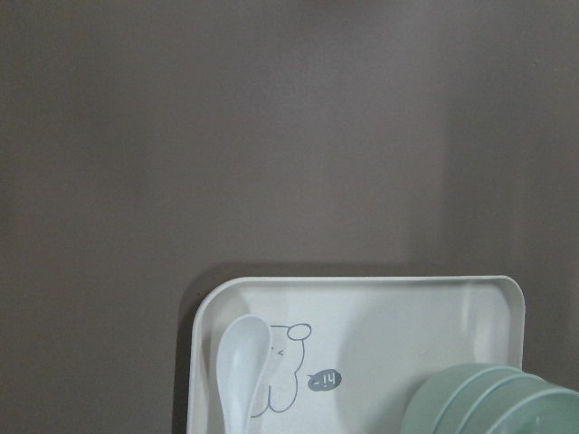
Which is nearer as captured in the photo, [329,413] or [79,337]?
[79,337]

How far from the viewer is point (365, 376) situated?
330 millimetres

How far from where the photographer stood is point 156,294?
0.26 meters

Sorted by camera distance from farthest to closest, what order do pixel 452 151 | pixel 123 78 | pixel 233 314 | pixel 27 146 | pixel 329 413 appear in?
pixel 452 151 > pixel 329 413 > pixel 233 314 > pixel 123 78 > pixel 27 146

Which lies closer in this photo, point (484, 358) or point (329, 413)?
point (329, 413)

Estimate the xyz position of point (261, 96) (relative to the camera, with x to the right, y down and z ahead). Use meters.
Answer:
(-0.019, -0.085, 0.290)

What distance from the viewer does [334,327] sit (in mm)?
317

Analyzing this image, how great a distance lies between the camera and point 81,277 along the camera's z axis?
0.803ft

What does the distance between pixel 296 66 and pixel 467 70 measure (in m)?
0.17

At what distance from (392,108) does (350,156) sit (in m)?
0.06

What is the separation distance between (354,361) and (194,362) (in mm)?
129

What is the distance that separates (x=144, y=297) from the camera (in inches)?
10.21

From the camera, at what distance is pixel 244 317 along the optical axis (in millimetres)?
262

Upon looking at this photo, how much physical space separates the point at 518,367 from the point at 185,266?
32.7 cm

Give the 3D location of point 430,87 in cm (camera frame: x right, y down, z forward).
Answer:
(11.8, -11.1, 35.3)

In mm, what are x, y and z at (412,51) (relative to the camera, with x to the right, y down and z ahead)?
(101, -138, 344)

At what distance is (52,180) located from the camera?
23.7cm

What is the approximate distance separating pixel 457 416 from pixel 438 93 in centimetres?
25.1

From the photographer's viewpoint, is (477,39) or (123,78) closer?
(123,78)

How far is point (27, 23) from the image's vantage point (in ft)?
0.76

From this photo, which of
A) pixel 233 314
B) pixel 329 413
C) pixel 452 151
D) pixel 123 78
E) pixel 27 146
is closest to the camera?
pixel 27 146

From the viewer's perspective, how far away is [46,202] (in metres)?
0.24

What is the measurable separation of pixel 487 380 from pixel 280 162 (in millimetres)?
212
